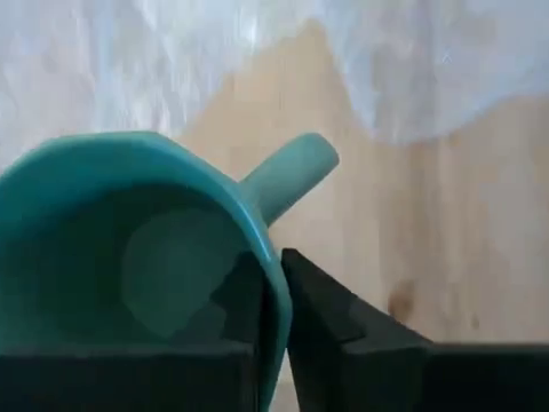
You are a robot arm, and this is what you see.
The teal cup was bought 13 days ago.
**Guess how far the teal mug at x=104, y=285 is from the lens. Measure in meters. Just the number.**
0.134

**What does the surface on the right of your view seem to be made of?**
Light-coloured wood

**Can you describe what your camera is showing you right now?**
A teal cup with a stubby handle is at the black gripper, above a pale wooden surface partly covered by a whitish, shiny sheet.

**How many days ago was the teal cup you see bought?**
It was bought 13 days ago.

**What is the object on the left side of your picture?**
It's a teal cup with a handle.

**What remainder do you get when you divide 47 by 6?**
5

